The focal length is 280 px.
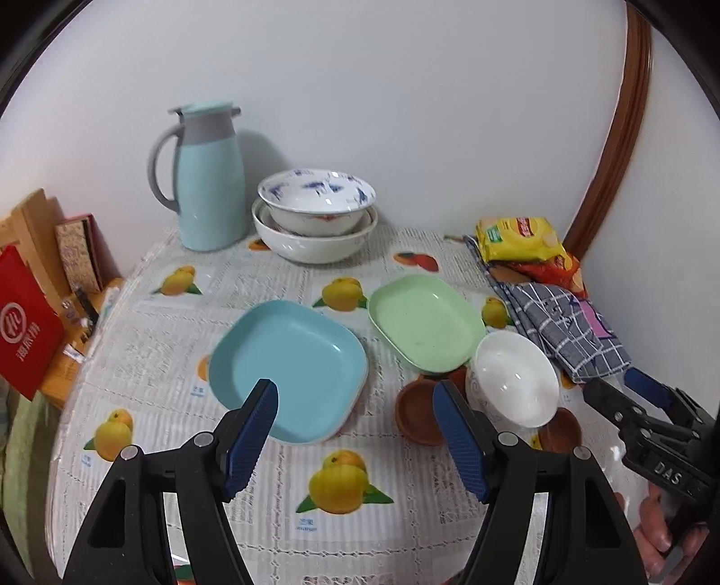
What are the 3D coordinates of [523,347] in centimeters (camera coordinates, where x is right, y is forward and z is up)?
(20.6, 29.3, -4.2)

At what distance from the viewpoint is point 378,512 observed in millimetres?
200

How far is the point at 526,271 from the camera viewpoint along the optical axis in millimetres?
480

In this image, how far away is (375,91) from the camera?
0.359 metres

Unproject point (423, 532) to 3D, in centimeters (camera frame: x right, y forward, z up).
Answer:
(6.2, 18.8, -19.9)

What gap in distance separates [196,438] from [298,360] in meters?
0.216

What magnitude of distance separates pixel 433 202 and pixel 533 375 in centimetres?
39.3

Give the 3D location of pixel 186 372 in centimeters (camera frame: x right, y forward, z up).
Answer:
(-18.6, 25.9, -6.5)

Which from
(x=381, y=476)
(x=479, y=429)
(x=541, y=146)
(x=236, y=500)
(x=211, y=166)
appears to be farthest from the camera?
(x=541, y=146)

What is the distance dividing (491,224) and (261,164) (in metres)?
0.456

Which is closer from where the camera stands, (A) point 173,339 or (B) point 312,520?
(B) point 312,520

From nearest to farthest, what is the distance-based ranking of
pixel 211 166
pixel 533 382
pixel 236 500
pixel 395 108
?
pixel 236 500 → pixel 533 382 → pixel 211 166 → pixel 395 108

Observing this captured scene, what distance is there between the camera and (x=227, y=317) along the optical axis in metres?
0.318

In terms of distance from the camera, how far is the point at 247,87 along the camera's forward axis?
0.328 meters

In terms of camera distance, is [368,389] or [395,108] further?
[395,108]

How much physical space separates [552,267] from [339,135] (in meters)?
0.485

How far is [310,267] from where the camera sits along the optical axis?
40.9 centimetres

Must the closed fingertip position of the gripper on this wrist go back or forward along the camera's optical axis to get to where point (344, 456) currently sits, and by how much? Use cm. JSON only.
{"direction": "forward", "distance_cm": 10.4}

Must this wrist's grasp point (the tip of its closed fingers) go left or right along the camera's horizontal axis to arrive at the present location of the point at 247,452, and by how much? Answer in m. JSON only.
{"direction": "left", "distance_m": 0.034}

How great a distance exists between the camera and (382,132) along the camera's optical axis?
41.7 centimetres

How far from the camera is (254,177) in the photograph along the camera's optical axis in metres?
0.454

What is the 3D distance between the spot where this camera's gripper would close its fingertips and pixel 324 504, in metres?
0.151

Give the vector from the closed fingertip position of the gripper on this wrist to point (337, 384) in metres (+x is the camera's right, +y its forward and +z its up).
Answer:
(-0.018, 0.144, -0.037)

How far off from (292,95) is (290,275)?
318mm

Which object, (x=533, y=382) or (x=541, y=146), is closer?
(x=533, y=382)

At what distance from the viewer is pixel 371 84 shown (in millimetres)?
351

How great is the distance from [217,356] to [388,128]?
45.1 cm
